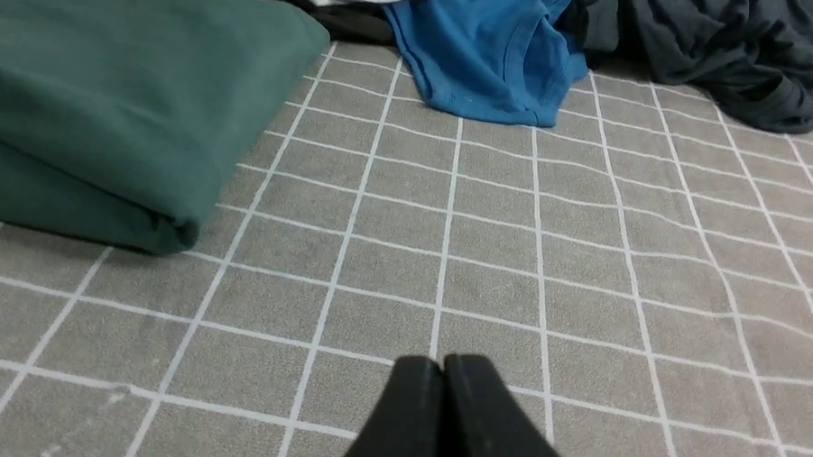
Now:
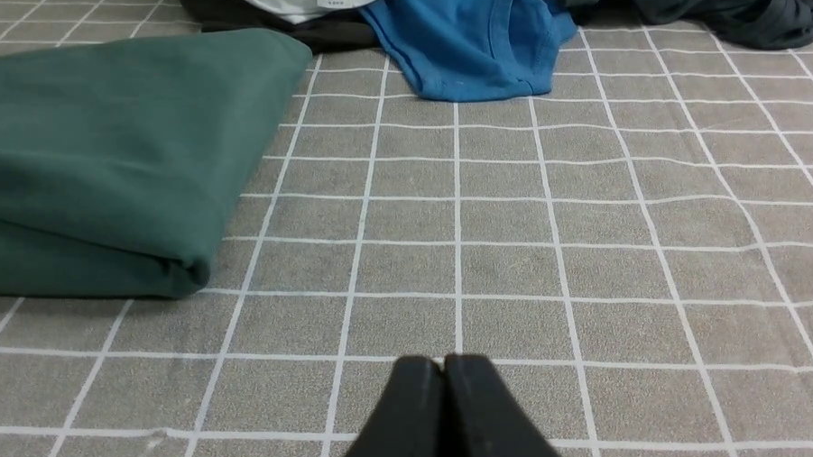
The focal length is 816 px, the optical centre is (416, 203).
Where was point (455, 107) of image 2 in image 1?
[459, 122]
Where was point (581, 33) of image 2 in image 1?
[591, 77]
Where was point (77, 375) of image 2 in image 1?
[46, 313]
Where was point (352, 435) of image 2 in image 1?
[319, 426]
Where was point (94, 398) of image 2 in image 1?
[60, 340]
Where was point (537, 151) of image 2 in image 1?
[533, 182]
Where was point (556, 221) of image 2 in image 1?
[542, 253]
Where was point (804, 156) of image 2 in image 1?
[786, 238]
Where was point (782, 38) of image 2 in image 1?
[781, 122]
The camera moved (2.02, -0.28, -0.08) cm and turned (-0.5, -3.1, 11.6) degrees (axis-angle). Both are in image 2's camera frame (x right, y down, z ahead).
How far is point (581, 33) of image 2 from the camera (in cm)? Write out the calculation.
Match in image 1: (591, 77)
Lens distortion: small
With the camera's turn undone = (591, 77) rotated by (0.5, 3.1, -11.6) degrees = (608, 31)
Parallax in x = 608 - 581 = 27 px
Pixels from centre = 608 - 416 = 192 px
Depth = (focal length × move right - pixels from centre × move ahead) / parallax = (816 × 2.02 - 192 × (-0.08)) / 27 = (1648.32 - (-15.36)) / 27 = 1663.68 / 27 = 61.6 cm
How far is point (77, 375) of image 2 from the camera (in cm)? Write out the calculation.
Match in image 1: (46, 313)
Lens distortion: small
With the camera's turn undone = (46, 313) rotated by (0.5, 3.1, -11.6) degrees = (126, 370)
Parallax in x = 126 - 77 = 49 px
Pixels from centre = 126 - 416 = -290 px
Depth = (focal length × move right - pixels from centre × move ahead) / parallax = (816 × 2.02 - (-290) × (-0.08)) / 49 = (1648.32 - 23.2) / 49 = 1625.12 / 49 = 33.2 cm
